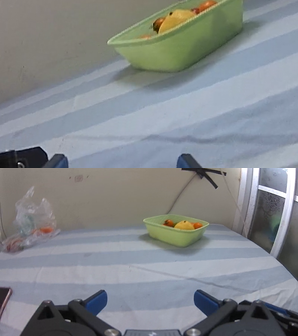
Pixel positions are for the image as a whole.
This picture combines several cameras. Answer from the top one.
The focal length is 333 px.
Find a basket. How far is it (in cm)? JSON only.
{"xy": [187, 46], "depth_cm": 37.2}
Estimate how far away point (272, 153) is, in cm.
20.2
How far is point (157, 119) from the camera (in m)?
0.314
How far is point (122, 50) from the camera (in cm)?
46.3
